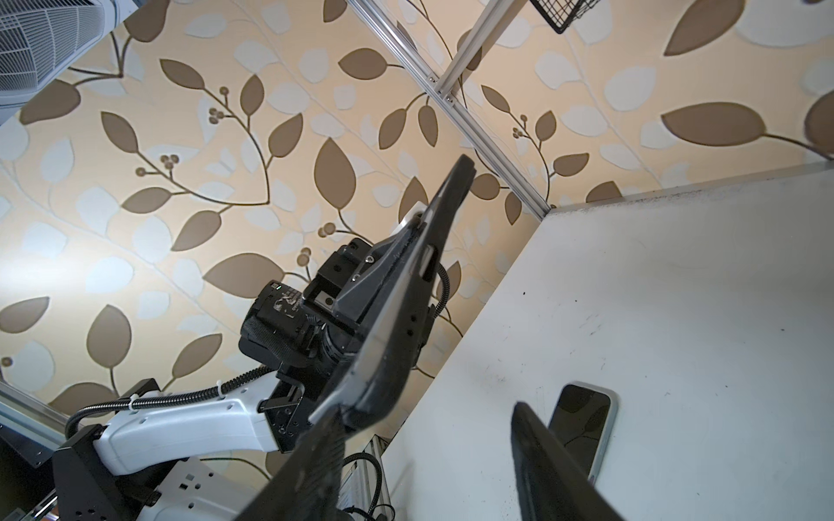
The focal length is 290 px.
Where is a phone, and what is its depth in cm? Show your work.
Position in the image: (580, 426)
Opposite edges: (550, 421), (607, 439)
Size in pixels = √((607 − 550)² + (439 − 421)²) = 60 px
Physical size ≈ 7.0 cm
Depth = focal length × physical size ÷ size in pixels = 290 × 7.0 ÷ 60 = 33.8 cm
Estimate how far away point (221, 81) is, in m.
0.630
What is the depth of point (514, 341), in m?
0.573
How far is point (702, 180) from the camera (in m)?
0.489
